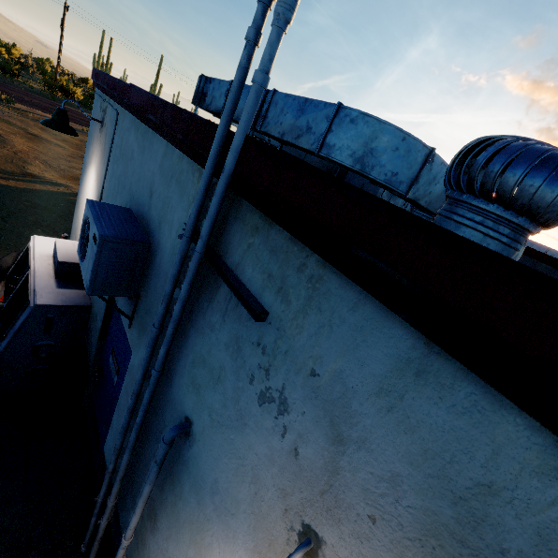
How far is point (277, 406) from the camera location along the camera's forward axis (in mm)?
1267

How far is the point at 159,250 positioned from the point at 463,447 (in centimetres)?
231

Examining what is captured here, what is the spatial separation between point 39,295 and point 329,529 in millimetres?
4362

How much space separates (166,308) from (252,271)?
829mm

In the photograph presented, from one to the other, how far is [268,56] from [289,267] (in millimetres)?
930

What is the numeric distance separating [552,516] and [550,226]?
1312 millimetres

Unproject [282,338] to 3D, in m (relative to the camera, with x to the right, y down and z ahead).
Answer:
(0.01, 0.26, 1.28)

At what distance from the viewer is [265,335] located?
1.37 meters

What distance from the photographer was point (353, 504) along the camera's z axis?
0.97 m

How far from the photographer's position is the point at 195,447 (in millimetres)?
1749

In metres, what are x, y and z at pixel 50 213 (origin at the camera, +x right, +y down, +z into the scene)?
(-7.33, -2.06, 9.59)

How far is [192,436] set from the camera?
5.85 ft

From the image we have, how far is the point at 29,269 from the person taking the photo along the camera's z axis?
14.4ft

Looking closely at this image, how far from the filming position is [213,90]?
163 inches

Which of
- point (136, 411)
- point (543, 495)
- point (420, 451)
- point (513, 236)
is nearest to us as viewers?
point (543, 495)

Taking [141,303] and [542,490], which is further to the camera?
[141,303]

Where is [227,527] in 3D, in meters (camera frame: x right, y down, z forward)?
(-0.25, 1.23, 1.45)

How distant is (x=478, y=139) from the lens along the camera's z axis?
5.08ft

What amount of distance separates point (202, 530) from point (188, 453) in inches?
15.4

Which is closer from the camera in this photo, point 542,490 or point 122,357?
point 542,490

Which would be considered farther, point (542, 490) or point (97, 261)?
point (97, 261)

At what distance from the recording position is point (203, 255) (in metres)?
1.68

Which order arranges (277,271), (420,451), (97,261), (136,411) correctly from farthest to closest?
(136,411) → (97,261) → (277,271) → (420,451)
